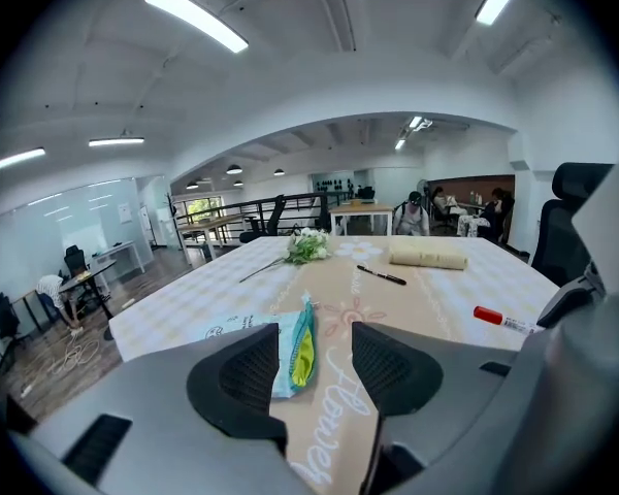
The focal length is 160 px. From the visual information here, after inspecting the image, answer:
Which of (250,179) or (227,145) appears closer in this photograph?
(227,145)

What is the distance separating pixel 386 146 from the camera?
3902mm

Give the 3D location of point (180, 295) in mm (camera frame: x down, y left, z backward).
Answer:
(138, 375, -367)

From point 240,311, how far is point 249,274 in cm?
17.3

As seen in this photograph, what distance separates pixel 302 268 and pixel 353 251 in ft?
0.682

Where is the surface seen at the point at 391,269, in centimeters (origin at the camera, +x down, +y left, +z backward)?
(6.1, -22.6, -39.7)

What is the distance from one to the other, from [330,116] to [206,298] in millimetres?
2867

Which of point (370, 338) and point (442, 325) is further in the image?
point (442, 325)

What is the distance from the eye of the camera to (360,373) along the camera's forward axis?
0.076 metres

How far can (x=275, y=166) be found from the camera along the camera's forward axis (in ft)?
15.971

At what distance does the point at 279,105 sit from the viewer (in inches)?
86.29

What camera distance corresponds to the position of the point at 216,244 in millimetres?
3602

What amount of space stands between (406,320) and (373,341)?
0.727ft

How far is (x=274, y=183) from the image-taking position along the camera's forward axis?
501.9 centimetres

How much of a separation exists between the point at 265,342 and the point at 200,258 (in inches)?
156.98

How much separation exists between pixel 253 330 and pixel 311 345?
5.98 inches

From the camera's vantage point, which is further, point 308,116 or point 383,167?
point 383,167

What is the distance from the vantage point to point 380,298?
0.295 meters

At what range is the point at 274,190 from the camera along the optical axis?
5107 millimetres

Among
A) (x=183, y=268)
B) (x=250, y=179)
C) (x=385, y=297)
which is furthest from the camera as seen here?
(x=250, y=179)

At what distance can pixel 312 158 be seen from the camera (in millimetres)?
4550

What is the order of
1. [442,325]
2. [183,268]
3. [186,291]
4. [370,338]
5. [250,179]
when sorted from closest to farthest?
[370,338]
[442,325]
[186,291]
[183,268]
[250,179]

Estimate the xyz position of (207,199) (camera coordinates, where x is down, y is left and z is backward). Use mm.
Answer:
(-1659, 3510, -4743)
